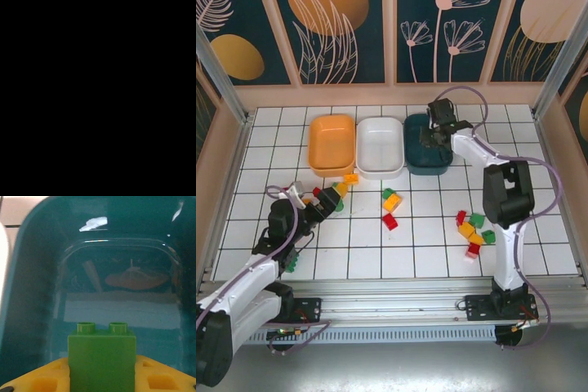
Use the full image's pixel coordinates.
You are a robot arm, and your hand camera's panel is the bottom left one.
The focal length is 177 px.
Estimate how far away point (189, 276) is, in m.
0.168
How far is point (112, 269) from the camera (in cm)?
19.4
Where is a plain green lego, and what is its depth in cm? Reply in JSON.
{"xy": [102, 368], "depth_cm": 7.9}
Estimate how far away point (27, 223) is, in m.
0.148
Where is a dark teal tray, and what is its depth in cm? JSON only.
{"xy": [22, 305], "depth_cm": 15.1}
